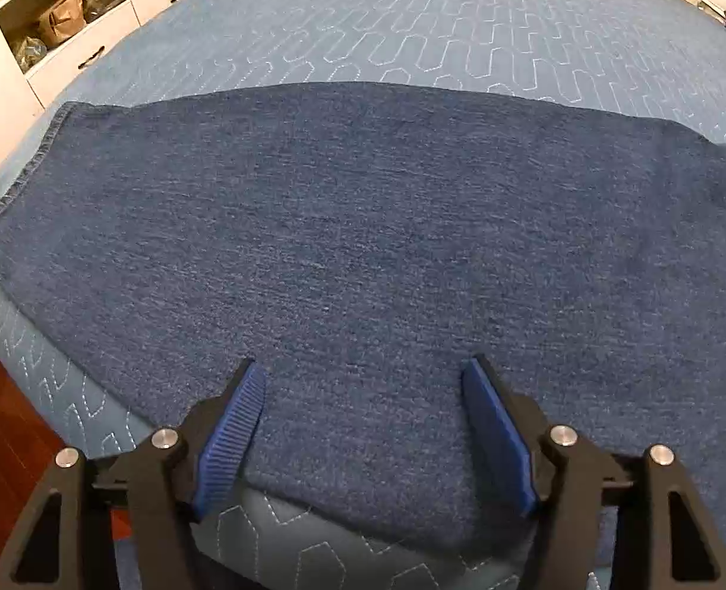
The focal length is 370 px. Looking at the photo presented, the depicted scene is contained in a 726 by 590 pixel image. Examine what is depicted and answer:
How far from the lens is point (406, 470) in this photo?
10.8 cm

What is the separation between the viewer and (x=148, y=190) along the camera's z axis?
19.0cm

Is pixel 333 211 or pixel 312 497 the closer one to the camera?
pixel 312 497

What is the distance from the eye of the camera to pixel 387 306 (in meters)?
0.137

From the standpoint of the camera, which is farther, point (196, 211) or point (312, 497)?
point (196, 211)

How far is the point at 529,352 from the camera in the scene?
0.388 ft

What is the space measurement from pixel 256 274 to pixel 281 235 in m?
0.021

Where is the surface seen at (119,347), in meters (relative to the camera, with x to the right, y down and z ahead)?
(-0.114, 0.026, 0.144)

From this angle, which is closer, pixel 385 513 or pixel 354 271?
pixel 385 513

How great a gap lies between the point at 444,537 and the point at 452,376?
56mm

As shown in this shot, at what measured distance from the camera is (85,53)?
80.6cm

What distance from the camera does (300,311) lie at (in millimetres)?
141

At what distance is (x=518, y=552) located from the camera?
91 mm

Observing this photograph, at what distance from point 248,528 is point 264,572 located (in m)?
0.018

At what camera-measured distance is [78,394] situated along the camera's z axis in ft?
0.459

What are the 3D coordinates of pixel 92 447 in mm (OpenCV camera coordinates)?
(-127, 74, 127)

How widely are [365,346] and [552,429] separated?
2.87 inches
